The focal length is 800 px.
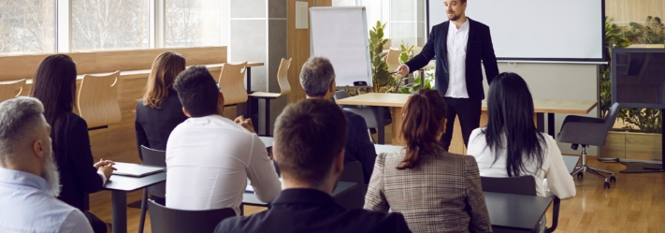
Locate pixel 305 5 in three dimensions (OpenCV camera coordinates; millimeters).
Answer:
(-319, -1299, 9293)

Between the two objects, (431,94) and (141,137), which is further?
(141,137)

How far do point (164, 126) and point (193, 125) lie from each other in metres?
1.27

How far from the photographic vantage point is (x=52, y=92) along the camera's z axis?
3.13 metres

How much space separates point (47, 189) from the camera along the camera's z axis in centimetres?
196

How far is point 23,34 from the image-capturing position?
20.8ft

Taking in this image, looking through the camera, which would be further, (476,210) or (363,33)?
(363,33)

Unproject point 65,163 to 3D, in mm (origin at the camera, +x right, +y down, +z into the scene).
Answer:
(-1051, 186, 3080)

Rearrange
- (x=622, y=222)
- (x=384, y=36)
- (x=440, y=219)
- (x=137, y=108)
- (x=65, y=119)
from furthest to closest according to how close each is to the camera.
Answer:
(x=384, y=36) → (x=622, y=222) → (x=137, y=108) → (x=65, y=119) → (x=440, y=219)

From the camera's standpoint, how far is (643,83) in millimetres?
7169

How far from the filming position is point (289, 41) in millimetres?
9111

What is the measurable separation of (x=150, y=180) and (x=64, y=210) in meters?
1.43

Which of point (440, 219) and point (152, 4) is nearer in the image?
point (440, 219)

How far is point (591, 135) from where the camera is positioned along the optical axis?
22.5ft

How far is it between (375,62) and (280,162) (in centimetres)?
778

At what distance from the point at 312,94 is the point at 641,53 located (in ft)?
14.6

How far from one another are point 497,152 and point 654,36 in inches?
213

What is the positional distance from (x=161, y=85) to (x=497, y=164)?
1770 millimetres

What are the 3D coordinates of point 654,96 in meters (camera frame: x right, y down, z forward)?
(2.75, -0.17, 7.15)

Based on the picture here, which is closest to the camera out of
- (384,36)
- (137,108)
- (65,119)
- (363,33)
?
(65,119)

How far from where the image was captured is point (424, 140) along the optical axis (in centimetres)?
254

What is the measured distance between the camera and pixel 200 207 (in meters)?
2.81

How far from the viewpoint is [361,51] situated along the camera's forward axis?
270 inches
